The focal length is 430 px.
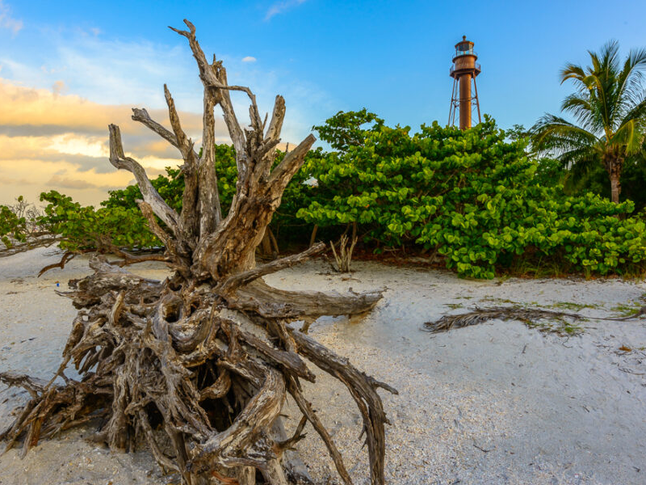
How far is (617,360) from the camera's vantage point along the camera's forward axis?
498 centimetres

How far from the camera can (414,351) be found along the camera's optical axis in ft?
19.2

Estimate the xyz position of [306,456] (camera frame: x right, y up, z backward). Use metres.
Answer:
(-0.14, -1.74, -3.47)

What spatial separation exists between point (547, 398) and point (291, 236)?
38.8ft

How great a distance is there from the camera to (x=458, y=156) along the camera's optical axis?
32.3 ft

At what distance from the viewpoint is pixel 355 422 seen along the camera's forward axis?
13.3 feet

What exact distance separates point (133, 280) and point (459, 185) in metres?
8.72

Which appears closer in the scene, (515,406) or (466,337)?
(515,406)

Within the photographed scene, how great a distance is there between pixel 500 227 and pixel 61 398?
912 cm

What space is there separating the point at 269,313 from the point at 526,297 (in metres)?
5.84

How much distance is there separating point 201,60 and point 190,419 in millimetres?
4072

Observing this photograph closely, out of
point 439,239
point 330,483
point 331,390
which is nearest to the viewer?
point 330,483

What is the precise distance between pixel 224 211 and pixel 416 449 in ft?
33.1

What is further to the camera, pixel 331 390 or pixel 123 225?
pixel 123 225

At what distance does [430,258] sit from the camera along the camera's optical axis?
39.8 feet

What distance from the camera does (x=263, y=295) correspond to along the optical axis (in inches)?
198

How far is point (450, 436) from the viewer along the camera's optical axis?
3.79 meters

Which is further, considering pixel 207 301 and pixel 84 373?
pixel 84 373

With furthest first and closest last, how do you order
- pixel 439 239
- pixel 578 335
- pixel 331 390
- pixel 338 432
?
pixel 439 239, pixel 578 335, pixel 331 390, pixel 338 432

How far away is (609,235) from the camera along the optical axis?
9107 millimetres

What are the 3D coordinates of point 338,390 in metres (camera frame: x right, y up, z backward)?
(0.17, -1.62, -4.70)

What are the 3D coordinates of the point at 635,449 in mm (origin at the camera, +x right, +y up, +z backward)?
(2557, -1688, -3544)

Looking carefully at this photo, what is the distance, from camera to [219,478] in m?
2.53
